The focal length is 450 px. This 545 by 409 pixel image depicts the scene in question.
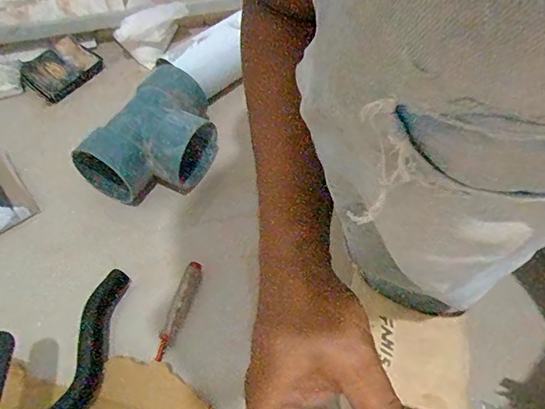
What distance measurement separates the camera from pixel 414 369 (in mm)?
371

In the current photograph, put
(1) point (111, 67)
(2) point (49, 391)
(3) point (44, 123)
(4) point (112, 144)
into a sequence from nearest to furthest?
(2) point (49, 391) < (4) point (112, 144) < (3) point (44, 123) < (1) point (111, 67)

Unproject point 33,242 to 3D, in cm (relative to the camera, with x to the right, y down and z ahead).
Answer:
(-26.5, 4.2, 49.2)

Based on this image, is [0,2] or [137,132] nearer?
[137,132]

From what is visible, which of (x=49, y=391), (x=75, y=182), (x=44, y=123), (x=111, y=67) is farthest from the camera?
(x=111, y=67)

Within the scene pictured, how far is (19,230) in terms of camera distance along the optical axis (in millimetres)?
492

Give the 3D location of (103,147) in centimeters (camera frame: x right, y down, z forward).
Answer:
(-17.5, -6.0, 46.4)

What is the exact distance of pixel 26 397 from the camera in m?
0.402

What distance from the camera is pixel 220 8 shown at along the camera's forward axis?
69.9 centimetres

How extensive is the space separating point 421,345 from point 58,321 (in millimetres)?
344

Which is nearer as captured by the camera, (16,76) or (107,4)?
(16,76)

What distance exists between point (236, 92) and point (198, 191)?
0.541 ft

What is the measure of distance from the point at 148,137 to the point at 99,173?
0.068 meters

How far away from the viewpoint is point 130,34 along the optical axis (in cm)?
62.9

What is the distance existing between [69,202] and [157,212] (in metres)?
0.101

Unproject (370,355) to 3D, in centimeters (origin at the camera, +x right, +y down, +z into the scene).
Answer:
(5.0, 7.8, 23.5)

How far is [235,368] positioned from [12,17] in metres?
0.622

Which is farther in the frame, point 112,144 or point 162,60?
point 162,60

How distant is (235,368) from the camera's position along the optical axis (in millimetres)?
435

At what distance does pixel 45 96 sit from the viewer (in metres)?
0.608

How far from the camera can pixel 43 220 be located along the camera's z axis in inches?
19.72

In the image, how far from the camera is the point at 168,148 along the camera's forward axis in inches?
18.54

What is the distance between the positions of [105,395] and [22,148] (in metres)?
0.347
